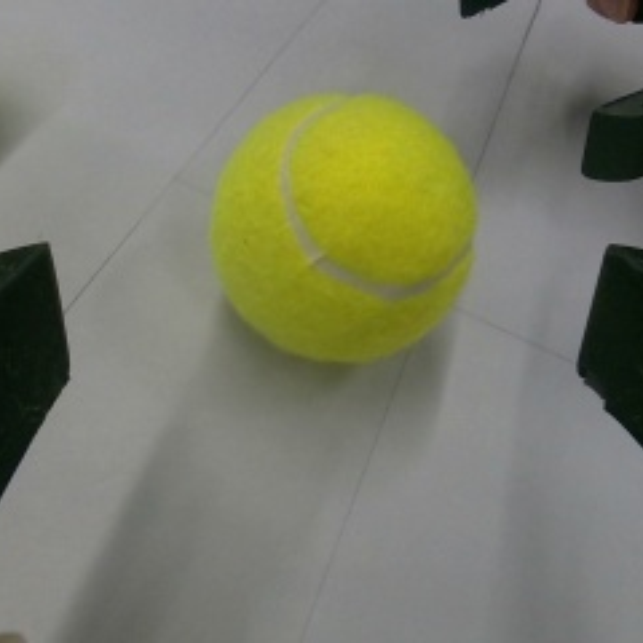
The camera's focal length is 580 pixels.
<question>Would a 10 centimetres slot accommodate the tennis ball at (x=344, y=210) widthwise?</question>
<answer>yes</answer>
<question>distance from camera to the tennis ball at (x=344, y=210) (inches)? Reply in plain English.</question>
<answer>Relative to the camera, the tennis ball at (x=344, y=210) sits at a depth of 4.7 inches.</answer>
